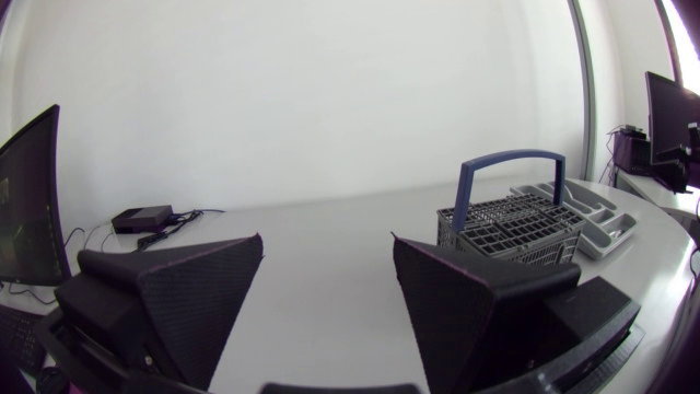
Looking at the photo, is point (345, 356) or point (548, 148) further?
point (548, 148)

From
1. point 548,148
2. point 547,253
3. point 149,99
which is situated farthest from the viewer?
point 548,148

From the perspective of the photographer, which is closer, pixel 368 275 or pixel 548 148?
pixel 368 275

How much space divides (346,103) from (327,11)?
317mm

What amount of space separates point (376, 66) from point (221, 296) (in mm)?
784

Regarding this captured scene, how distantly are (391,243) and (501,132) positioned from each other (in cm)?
70.4

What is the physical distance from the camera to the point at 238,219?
70.9 cm

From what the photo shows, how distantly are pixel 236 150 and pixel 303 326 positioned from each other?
1.984ft

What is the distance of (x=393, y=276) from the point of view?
1.315ft

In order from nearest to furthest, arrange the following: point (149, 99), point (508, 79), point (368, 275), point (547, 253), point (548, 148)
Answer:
1. point (547, 253)
2. point (368, 275)
3. point (149, 99)
4. point (508, 79)
5. point (548, 148)

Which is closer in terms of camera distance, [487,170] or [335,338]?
[335,338]

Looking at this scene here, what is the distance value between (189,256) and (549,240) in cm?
35.1

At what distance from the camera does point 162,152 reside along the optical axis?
0.71 metres

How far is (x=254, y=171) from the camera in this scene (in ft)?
2.53

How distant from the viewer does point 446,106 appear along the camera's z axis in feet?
2.57

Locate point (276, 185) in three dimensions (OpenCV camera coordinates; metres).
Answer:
(-0.207, 0.023, 0.790)

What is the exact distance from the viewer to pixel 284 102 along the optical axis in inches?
28.67

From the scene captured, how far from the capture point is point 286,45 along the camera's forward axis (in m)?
0.68

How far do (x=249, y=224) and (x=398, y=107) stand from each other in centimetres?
58.4

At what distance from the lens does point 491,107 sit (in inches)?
31.52

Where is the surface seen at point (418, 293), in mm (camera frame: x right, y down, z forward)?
(27, 39, 75)

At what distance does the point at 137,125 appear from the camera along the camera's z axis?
0.68m

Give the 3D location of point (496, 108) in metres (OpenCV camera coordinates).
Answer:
(0.609, -0.271, 0.803)
